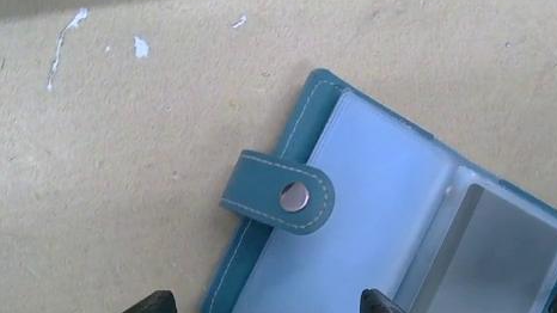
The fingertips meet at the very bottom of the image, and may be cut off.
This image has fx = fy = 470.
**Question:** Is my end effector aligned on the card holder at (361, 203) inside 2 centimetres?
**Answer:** no

